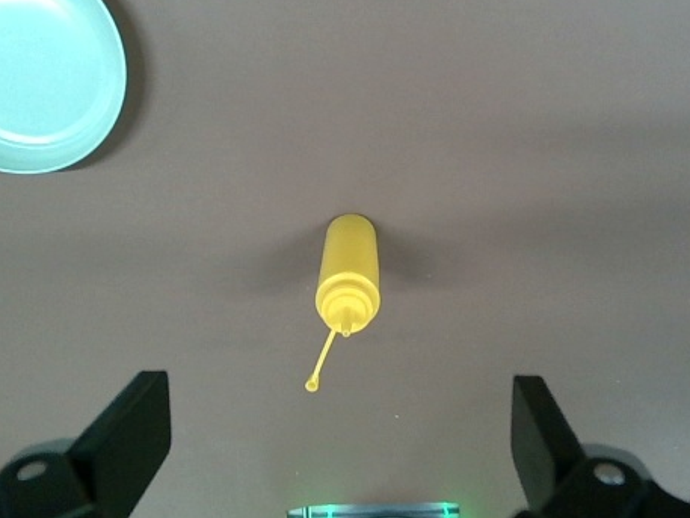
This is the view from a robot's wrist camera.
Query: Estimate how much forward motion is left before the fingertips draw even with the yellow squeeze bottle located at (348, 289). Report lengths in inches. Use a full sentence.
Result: Ignoring sideways offset, the yellow squeeze bottle located at (348, 289) is ahead of the fingertips along the tool axis by 10 inches.
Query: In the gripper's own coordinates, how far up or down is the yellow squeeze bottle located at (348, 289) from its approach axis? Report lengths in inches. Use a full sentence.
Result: The up/down offset of the yellow squeeze bottle located at (348, 289) from the tool axis, in the gripper's own frame, is 2 inches down.
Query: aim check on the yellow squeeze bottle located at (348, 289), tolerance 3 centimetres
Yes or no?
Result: no
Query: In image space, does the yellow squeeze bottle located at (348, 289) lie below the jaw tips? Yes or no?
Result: No.
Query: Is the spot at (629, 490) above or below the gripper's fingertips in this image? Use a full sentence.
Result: The spot at (629, 490) appears below the gripper's fingertips in the image.
